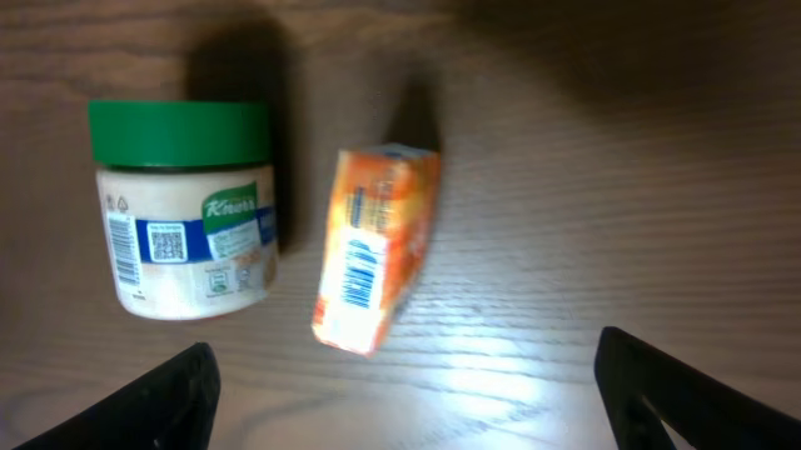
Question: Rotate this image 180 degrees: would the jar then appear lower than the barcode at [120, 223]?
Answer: yes

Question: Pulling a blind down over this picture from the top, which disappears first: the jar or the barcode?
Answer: the jar

